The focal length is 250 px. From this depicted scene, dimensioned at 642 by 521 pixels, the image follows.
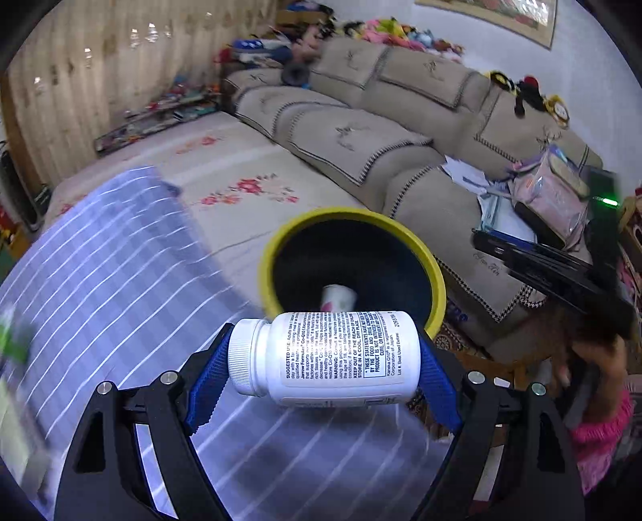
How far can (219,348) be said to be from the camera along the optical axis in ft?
0.301

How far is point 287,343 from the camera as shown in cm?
9.7

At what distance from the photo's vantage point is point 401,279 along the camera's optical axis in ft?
1.228

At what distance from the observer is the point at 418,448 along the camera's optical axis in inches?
5.49

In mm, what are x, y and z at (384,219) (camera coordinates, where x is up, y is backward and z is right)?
(67, -354, 97)

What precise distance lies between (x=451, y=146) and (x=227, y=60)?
6.847ft

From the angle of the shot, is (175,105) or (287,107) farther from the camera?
(175,105)

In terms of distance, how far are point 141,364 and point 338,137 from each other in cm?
114.2

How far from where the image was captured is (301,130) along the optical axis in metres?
1.181

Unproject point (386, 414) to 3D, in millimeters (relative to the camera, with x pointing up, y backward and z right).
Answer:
(-114, -158, 51)

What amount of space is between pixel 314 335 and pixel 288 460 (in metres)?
0.112

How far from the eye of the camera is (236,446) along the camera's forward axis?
130 mm

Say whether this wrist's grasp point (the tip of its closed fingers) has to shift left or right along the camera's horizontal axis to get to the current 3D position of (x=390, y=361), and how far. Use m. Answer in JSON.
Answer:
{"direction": "right", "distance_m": 0.029}

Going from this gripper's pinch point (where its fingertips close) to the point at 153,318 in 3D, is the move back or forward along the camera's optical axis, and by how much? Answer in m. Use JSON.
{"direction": "forward", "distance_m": 0.047}

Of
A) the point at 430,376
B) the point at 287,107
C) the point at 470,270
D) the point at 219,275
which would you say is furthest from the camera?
the point at 287,107

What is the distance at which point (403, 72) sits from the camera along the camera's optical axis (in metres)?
1.125

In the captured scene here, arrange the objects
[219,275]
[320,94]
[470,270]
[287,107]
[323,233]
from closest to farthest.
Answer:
[219,275], [323,233], [470,270], [287,107], [320,94]

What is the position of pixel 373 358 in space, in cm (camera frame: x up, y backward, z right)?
(-3.8, -9.2, 2.2)

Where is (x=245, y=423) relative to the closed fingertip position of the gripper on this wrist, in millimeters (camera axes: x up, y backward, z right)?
(-78, -12, -52)

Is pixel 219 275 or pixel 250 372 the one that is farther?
pixel 219 275

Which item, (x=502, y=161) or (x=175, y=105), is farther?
(x=175, y=105)

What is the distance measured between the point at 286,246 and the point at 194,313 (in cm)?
16.4

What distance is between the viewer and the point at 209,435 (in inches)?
5.17

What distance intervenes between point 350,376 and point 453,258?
84.5 centimetres

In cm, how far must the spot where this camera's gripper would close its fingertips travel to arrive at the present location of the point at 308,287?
28.7

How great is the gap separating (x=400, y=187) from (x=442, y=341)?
26.30 inches

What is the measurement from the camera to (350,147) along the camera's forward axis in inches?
39.54
